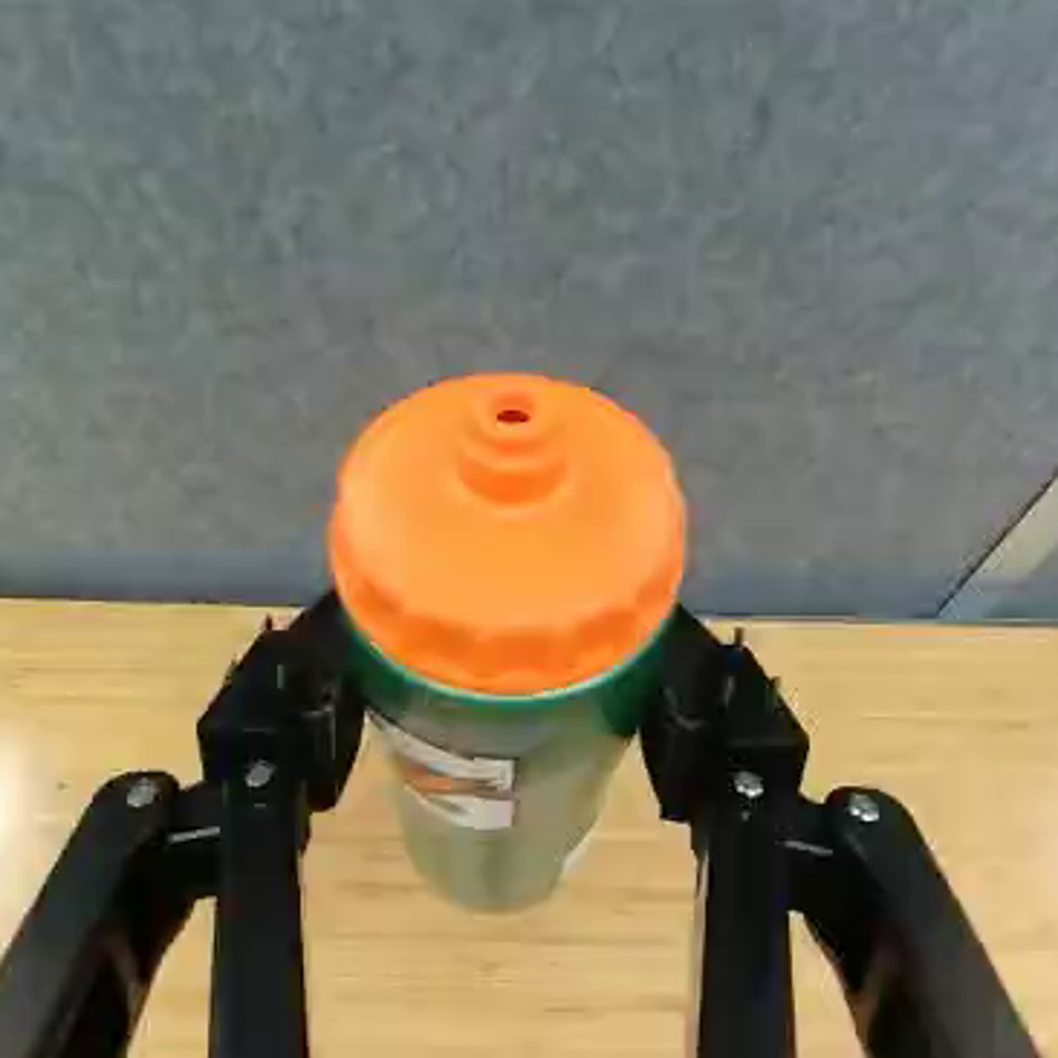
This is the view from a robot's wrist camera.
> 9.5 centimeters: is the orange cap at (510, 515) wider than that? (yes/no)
No.
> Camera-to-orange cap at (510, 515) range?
11.8 centimeters.
